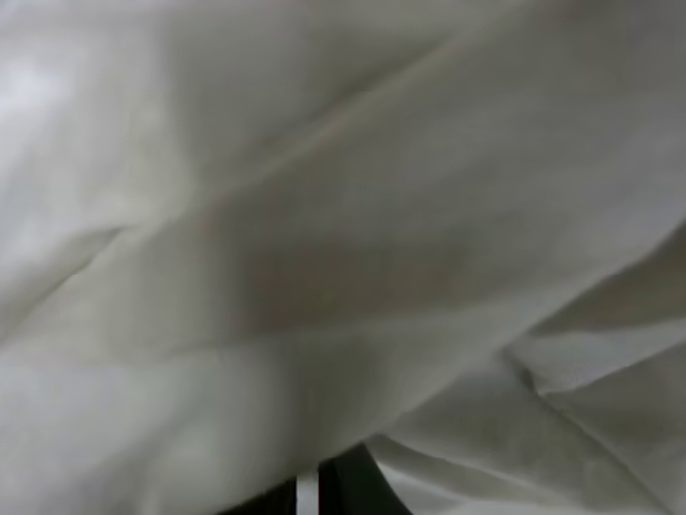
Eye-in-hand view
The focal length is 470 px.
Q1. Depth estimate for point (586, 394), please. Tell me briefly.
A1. Estimated at 115 millimeters.

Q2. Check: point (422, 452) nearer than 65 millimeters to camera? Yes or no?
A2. No.

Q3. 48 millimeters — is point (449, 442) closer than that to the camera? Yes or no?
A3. No.

